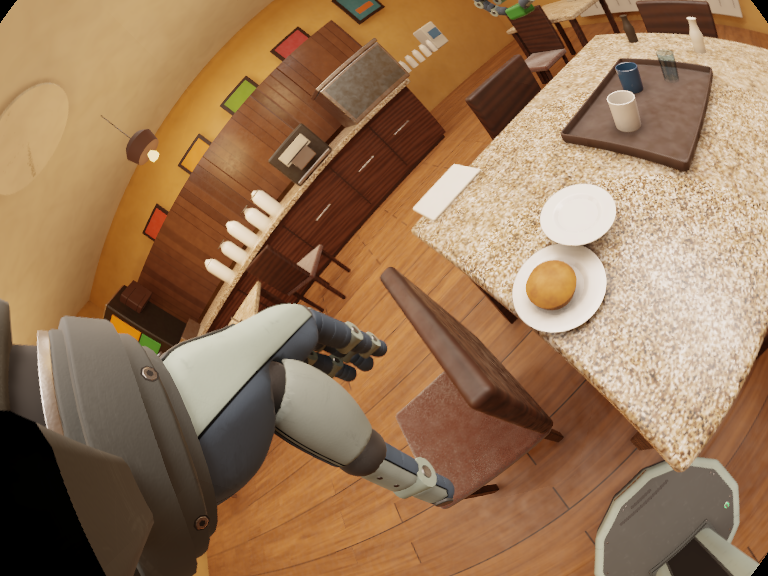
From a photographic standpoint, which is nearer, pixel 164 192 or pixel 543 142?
pixel 543 142

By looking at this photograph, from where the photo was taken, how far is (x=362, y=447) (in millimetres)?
79

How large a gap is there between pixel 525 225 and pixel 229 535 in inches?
153.71

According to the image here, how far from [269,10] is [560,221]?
16.431ft

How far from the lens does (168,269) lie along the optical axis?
12.334 feet

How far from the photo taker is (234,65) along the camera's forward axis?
9.297 feet

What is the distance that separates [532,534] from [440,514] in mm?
470

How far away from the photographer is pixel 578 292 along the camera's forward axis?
459 millimetres

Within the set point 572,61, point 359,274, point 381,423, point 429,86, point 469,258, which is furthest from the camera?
point 429,86

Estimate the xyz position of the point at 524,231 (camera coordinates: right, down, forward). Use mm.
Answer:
(354, -142, 639)

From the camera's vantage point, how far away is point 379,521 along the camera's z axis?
1204 millimetres

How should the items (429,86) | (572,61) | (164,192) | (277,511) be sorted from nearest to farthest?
(572,61)
(277,511)
(164,192)
(429,86)

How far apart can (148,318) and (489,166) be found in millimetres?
4417

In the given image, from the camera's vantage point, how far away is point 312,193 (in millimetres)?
2988

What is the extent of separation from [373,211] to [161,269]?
12.134 feet

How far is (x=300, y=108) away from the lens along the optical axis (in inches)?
133.92

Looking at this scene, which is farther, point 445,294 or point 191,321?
point 191,321

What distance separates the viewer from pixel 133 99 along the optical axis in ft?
5.662

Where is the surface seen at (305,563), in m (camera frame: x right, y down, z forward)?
(-0.563, 1.976, 1.266)

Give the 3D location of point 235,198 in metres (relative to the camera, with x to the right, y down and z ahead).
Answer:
(-2.251, -1.357, 3.709)

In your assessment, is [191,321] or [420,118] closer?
[420,118]

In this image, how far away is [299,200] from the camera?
2.976m

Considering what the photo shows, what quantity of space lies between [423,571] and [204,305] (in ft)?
16.156
